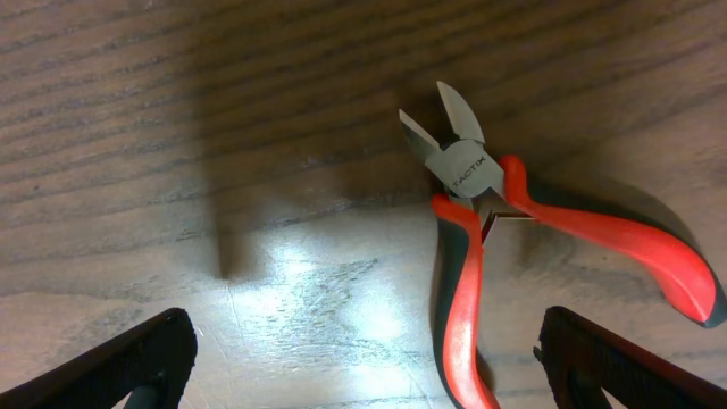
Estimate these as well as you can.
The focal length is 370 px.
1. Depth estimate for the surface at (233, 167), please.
around 10.2 centimetres
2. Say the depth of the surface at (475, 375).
around 11.0 centimetres
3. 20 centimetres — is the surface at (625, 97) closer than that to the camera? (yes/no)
yes
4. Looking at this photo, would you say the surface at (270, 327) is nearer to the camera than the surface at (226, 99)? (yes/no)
no
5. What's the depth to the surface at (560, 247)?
around 10.9 centimetres
